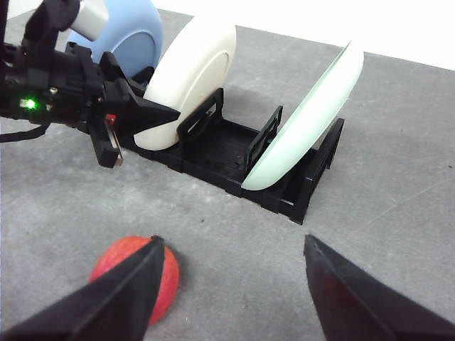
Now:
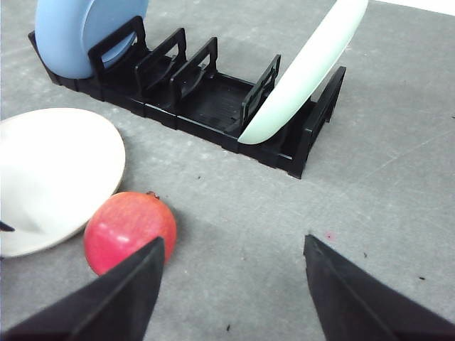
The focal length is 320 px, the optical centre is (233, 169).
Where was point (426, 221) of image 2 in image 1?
[426, 271]
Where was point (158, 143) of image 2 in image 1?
[163, 186]
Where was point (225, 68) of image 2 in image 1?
[230, 115]
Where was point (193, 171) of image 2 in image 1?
[196, 214]
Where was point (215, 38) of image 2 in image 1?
[221, 89]
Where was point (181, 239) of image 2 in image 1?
[183, 284]
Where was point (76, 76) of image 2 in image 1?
hidden
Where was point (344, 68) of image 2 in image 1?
[343, 119]
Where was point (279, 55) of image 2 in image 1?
[281, 106]
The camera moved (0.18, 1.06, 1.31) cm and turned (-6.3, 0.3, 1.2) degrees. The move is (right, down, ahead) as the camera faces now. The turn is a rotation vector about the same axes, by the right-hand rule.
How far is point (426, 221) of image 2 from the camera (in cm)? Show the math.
In image 1: (426, 271)
Lens distortion: small
Corrected for the turn = (426, 271) rotated by (6.3, -0.3, -1.2) degrees = (420, 229)
Shift in y = 229 − 221 = 8 px, too small to triangulate
Depth ≈ 33.8 cm
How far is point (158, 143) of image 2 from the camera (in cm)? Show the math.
In image 1: (163, 186)
Lens distortion: small
Corrected for the turn = (163, 186) rotated by (6.3, -0.3, -1.2) degrees = (161, 152)
Shift in y = 152 − 143 = 9 px, too small to triangulate
Depth ≈ 41.1 cm
